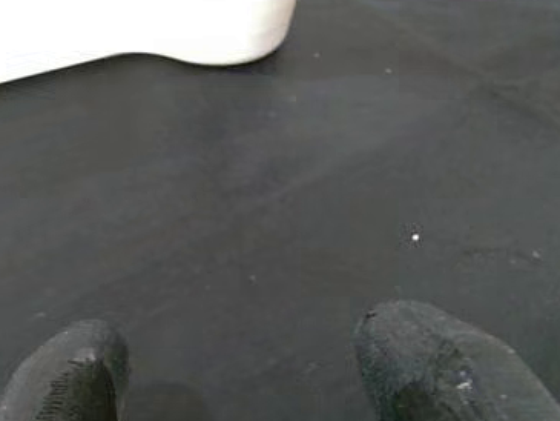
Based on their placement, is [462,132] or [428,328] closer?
[428,328]

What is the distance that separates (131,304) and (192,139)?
7.9 centimetres

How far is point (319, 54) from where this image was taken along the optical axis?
0.928 ft

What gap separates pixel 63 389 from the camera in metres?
0.072

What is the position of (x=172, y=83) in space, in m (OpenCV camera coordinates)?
(-0.042, -0.049, 0.243)

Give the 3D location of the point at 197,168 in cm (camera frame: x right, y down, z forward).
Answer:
(-2.8, -1.4, 21.1)

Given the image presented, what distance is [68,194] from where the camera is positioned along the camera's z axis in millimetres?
190

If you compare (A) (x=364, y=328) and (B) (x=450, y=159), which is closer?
(A) (x=364, y=328)

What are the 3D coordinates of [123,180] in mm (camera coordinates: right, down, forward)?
(-51, -10, 200)

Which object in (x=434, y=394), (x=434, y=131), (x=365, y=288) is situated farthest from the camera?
(x=434, y=131)

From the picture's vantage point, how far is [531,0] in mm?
371

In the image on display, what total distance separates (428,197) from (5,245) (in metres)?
0.141

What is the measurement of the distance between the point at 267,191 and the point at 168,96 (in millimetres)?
60

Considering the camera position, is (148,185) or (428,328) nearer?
(428,328)

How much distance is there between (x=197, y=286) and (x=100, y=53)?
0.355 feet

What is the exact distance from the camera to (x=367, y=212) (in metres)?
0.212

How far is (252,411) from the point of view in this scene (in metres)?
0.143

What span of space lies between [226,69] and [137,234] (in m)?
0.100

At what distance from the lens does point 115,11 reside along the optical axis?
8.82 inches

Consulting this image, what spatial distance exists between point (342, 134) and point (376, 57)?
0.066 m

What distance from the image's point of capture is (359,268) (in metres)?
0.192

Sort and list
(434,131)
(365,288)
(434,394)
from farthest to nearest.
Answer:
1. (434,131)
2. (365,288)
3. (434,394)

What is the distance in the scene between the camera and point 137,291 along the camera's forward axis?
0.167 m
